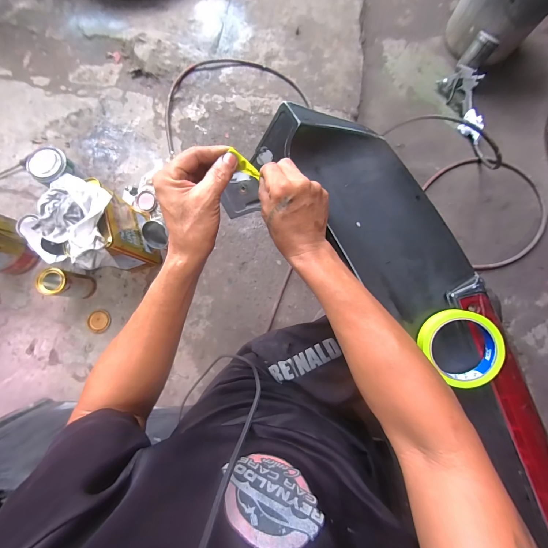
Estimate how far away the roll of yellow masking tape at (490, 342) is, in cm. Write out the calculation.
Edge pixels: (417, 344), (505, 344)
Physical size ≈ 11.5 cm
Apparent size = 505 − 417 = 88 px
Focal length ≈ 260 px
Distance = focal length × physical size / apparent size = 260 × 11.5 / 88 = 34.0 cm
